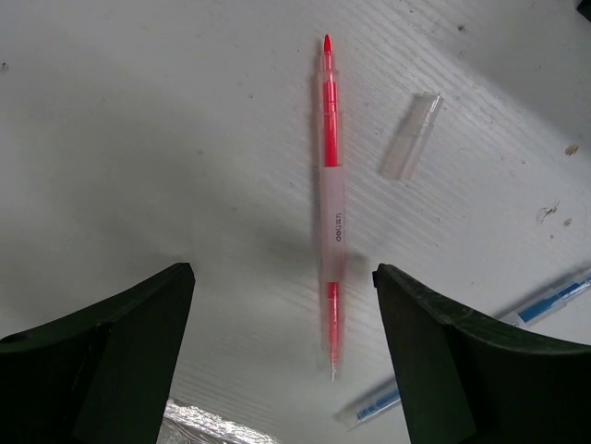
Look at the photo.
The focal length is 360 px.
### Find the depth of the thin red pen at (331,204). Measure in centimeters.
14.7

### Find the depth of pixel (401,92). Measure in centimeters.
13.7

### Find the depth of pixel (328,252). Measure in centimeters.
15.5

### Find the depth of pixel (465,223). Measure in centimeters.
15.7

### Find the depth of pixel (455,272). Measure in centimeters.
16.5

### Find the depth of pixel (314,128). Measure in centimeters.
13.9

